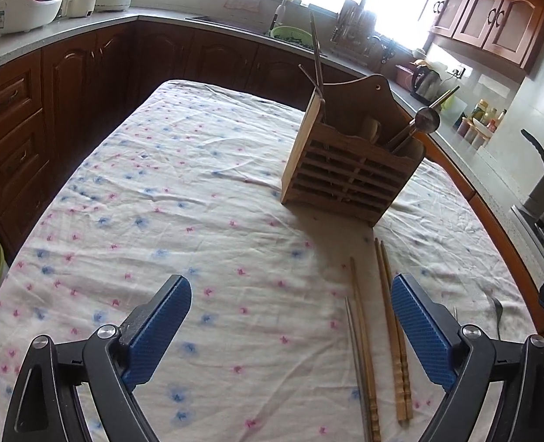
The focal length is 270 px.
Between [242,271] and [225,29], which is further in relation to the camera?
[225,29]

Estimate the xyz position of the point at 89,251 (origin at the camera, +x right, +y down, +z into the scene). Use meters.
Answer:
(-0.169, 0.031, 0.208)

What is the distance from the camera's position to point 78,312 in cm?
16.8

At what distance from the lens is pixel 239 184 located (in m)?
0.340

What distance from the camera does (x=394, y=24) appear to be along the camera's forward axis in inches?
59.85

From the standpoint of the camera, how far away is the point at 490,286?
0.351m

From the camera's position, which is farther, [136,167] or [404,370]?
[136,167]

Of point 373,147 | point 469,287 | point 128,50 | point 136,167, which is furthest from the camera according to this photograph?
point 128,50

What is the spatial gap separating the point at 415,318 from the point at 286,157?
363 millimetres

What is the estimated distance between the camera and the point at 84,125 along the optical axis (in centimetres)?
100.3

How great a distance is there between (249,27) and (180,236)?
5.656 feet

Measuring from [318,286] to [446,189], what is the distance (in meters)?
0.517

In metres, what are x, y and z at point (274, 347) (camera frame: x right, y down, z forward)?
(0.001, 0.106, 0.207)

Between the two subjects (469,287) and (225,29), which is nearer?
(469,287)

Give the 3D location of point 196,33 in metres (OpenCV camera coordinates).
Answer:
(-0.401, -0.939, 1.090)

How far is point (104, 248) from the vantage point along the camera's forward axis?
217 mm

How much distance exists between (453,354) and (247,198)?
0.288m

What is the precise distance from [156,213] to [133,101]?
147.4cm

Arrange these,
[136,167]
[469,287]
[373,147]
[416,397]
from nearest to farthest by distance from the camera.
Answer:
[416,397] → [373,147] → [136,167] → [469,287]

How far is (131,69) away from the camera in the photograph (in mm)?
1203

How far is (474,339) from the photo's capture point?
0.061 m

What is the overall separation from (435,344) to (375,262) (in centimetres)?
25.8

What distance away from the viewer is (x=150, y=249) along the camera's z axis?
235 mm
